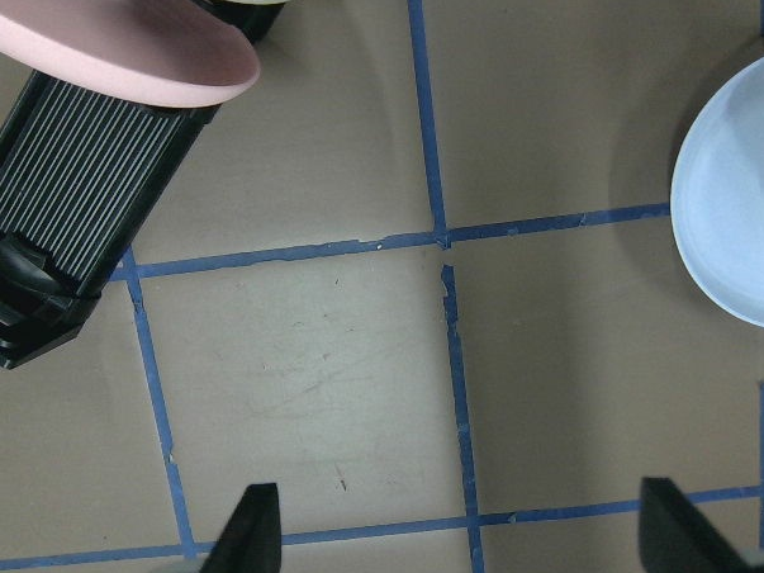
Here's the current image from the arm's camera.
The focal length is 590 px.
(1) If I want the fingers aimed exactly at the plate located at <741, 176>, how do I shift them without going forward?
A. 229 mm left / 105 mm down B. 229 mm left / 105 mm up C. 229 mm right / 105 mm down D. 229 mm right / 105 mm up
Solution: D. 229 mm right / 105 mm up
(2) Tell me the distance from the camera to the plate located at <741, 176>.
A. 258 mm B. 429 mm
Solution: B. 429 mm
